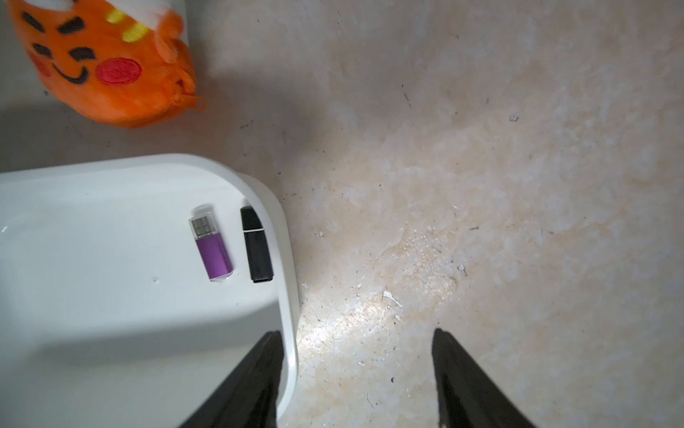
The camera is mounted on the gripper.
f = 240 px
does the purple drive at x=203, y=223 fall within 40cm of gripper tips
Answer yes or no.
Answer: yes
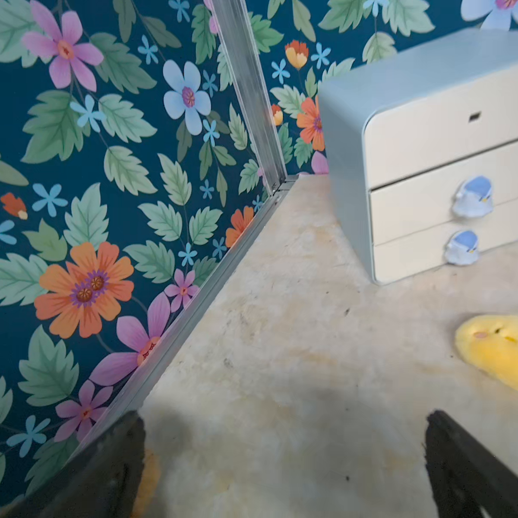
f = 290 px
does the white storage box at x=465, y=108 fall within 10cm of gripper tips
Answer yes or no.
Answer: no
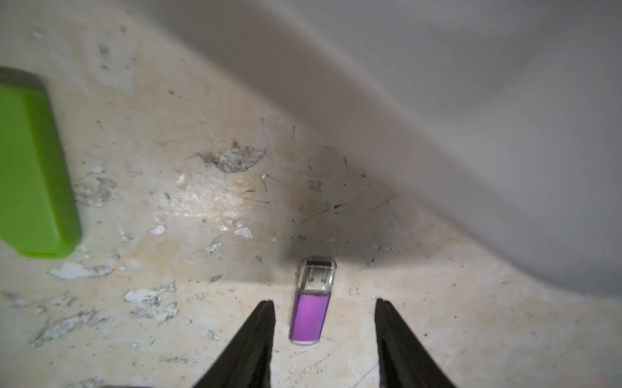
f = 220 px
does the purple drive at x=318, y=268 fall within 4cm of gripper tips
Answer yes or no.
Answer: yes
